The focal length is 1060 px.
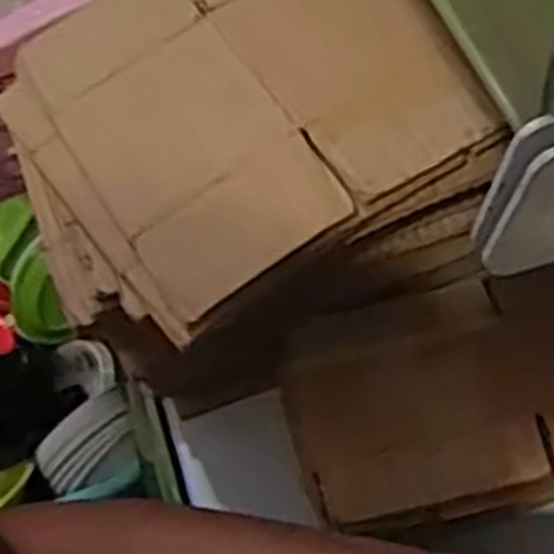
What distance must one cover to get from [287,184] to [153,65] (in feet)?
0.29

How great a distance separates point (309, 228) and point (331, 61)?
0.08 m

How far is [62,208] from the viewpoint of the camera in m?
0.44

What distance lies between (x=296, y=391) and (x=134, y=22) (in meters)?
0.17

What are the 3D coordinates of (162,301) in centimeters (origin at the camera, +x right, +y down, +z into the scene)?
(-4.2, 0.9, 39.4)

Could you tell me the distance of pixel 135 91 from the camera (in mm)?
436

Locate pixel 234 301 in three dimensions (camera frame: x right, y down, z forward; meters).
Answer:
(-0.015, 0.009, 0.389)

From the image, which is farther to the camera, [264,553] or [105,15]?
[105,15]

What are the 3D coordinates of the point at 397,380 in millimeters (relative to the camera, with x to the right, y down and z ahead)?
(53, 45, 466)

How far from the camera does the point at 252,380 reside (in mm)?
508

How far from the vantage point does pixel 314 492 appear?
443 mm

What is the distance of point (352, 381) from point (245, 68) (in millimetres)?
144

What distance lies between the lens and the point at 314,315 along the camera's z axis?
476mm

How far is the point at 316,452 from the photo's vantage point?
45.0cm

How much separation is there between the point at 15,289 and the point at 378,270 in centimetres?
48.8

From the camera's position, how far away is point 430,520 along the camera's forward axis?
44.2 cm

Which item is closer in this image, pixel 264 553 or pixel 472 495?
pixel 264 553

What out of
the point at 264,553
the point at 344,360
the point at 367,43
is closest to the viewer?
the point at 264,553

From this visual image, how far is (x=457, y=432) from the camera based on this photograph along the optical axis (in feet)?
1.46

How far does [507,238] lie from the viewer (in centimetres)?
18.6

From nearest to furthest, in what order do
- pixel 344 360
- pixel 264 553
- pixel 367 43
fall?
pixel 264 553
pixel 367 43
pixel 344 360

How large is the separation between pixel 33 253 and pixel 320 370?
1.533ft

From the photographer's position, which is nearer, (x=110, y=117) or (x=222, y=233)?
(x=222, y=233)
